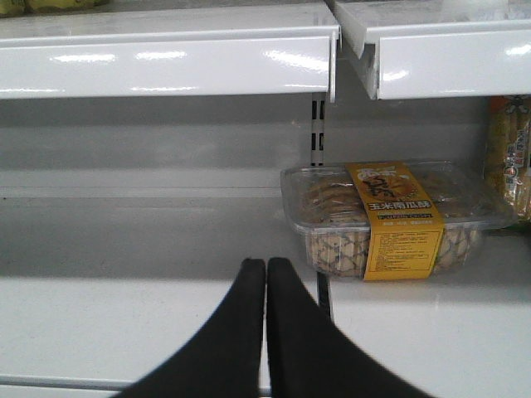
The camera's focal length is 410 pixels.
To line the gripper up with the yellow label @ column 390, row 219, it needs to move five inches right.
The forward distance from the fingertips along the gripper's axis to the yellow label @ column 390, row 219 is ten inches.
